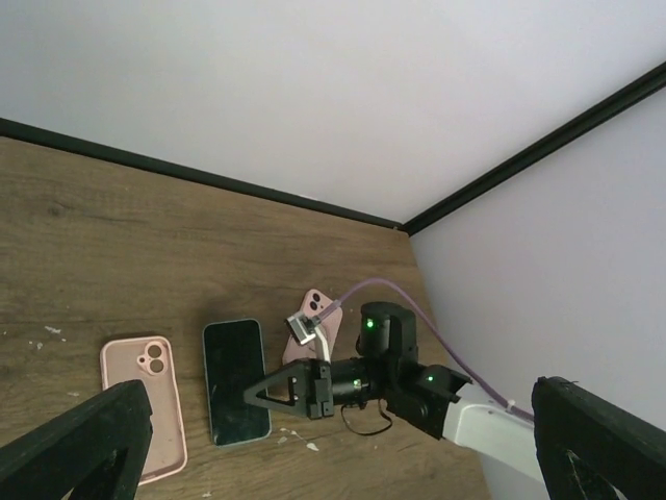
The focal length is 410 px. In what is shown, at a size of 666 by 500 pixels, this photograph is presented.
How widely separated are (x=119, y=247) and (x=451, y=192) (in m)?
0.72

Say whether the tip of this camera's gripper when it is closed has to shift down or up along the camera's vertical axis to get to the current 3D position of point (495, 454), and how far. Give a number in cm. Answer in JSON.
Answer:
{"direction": "down", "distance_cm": 17.9}

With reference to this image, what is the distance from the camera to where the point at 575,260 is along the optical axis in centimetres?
78.3

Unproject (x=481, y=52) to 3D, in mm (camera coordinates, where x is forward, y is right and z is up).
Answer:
(581, 207, 289)

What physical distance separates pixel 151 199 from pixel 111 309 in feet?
0.57

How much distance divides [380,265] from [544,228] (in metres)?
0.34

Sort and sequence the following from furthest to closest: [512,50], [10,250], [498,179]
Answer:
[498,179] → [512,50] → [10,250]

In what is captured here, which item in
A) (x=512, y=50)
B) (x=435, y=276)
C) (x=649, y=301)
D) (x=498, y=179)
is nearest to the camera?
(x=512, y=50)

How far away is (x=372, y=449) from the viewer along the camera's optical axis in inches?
25.22

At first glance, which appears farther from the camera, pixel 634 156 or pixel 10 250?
pixel 634 156

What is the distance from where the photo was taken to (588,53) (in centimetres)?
63.5

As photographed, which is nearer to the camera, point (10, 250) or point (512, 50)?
point (10, 250)

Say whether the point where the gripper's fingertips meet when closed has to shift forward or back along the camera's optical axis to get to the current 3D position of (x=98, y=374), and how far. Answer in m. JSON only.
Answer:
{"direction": "forward", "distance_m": 0.341}

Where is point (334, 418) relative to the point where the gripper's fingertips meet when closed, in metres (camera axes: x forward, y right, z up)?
(0.524, -0.005, -0.216)

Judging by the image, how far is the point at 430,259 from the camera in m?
1.02

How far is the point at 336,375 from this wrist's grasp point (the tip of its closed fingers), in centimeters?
43.1

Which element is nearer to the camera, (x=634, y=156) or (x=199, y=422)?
(x=199, y=422)

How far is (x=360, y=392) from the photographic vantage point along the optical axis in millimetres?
516

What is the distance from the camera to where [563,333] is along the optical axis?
78.2 centimetres

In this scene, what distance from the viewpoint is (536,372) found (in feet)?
2.65

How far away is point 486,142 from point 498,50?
0.23m

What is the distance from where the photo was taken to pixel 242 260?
0.64m

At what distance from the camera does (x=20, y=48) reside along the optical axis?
1.418 ft

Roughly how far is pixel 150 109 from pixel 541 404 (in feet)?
1.93

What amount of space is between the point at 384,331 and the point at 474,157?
1.625 feet

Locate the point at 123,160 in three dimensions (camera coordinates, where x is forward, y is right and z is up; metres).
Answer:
(0.590, -0.312, 0.135)

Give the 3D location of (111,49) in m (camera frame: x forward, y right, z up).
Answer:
(0.454, -0.254, 0.230)
